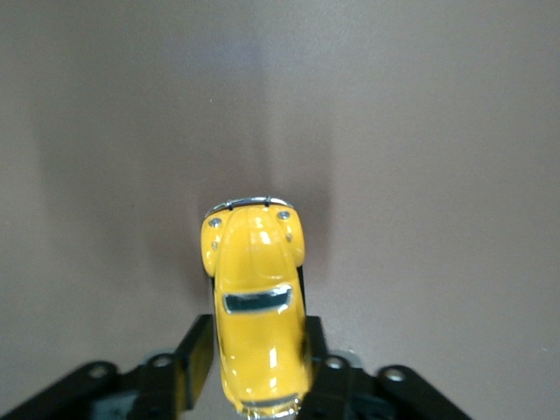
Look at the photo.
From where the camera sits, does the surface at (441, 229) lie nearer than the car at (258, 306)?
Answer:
no
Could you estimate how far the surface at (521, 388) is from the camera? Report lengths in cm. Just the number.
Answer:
18.6
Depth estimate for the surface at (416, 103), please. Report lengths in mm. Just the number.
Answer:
160
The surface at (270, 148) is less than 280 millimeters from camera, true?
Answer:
yes
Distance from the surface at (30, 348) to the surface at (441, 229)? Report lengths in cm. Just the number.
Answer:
21.3
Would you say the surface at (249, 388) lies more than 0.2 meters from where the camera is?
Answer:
no
